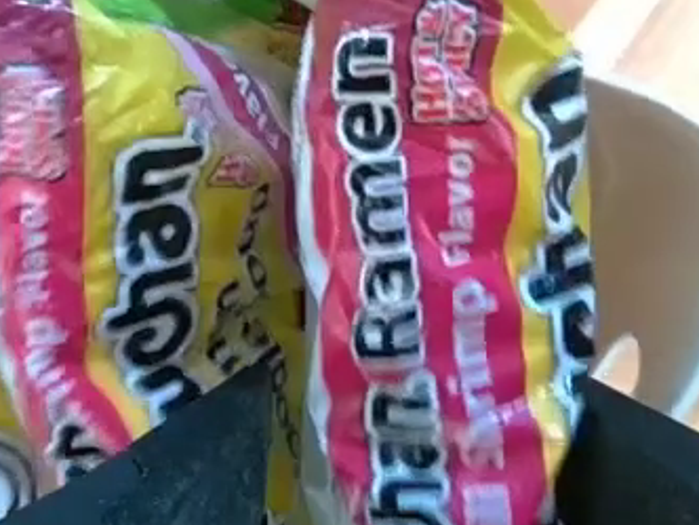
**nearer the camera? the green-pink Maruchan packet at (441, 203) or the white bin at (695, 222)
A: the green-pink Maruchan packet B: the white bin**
A

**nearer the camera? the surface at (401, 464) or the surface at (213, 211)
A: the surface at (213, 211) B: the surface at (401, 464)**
B

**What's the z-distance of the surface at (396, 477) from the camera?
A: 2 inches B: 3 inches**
B

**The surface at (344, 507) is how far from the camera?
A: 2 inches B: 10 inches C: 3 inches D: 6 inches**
C

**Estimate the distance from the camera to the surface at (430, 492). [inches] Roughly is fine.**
3 inches

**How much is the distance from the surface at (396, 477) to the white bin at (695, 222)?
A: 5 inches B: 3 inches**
A

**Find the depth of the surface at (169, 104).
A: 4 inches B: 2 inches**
A

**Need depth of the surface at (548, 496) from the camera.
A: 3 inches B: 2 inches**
A

